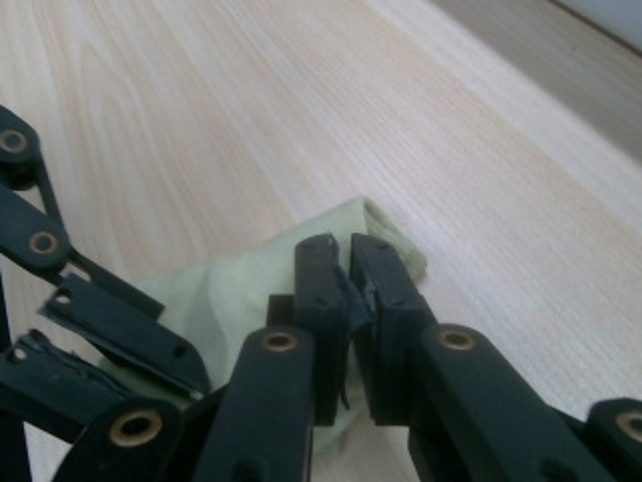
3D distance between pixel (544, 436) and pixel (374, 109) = 139 millimeters.
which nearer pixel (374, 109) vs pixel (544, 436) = Pixel (544, 436).
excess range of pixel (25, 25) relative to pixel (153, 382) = 152 millimeters.
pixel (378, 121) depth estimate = 165 millimeters.
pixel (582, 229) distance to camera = 132 millimeters.
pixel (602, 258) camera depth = 128 millimeters.
